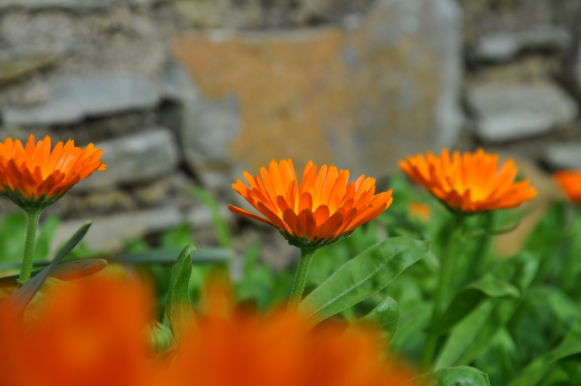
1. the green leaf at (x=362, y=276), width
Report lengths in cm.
Around 1.4 cm
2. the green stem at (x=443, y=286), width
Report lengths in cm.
Around 0.5 cm
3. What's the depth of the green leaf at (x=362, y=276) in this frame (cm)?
Around 29.4 cm
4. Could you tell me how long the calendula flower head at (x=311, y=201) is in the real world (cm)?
Around 4.8 cm
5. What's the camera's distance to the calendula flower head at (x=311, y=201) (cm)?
Around 26.2 cm
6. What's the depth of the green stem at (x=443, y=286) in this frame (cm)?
Around 36.6 cm
